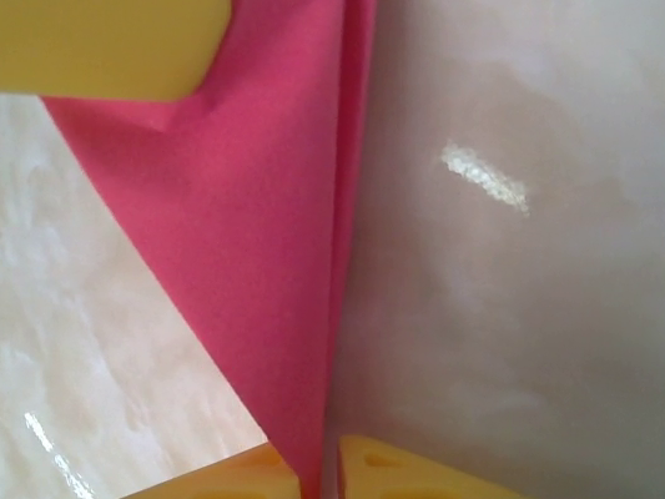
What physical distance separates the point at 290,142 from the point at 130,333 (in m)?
0.080

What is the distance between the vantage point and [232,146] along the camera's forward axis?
7.1 centimetres

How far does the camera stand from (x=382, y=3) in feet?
0.300

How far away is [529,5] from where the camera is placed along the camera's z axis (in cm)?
7.9

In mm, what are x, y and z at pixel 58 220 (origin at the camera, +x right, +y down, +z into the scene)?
(-79, -8, 139)

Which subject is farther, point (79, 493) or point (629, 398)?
point (79, 493)

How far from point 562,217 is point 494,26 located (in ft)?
0.109

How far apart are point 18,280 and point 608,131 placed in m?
0.161

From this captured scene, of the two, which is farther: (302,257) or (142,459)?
(142,459)

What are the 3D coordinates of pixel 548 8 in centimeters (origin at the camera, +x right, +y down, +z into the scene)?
(3.4, -3.8, 7.8)

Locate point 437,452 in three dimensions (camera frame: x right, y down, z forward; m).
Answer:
(0.019, 0.038, 0.089)

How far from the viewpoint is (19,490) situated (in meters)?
0.156

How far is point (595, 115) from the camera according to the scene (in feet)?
0.248

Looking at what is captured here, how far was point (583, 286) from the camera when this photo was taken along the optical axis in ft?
0.252

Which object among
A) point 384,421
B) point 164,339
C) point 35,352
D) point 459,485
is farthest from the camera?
point 35,352

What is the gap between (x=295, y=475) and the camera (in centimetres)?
7.2

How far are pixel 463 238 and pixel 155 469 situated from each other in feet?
0.327

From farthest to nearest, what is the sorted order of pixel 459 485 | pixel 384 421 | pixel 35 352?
pixel 35 352, pixel 384 421, pixel 459 485

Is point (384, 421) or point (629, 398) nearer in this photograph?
point (629, 398)

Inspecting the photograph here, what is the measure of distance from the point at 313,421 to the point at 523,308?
39 mm

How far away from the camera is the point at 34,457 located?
15.1 cm

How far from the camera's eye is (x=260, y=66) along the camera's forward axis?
0.239ft

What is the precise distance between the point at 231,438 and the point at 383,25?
9.4cm
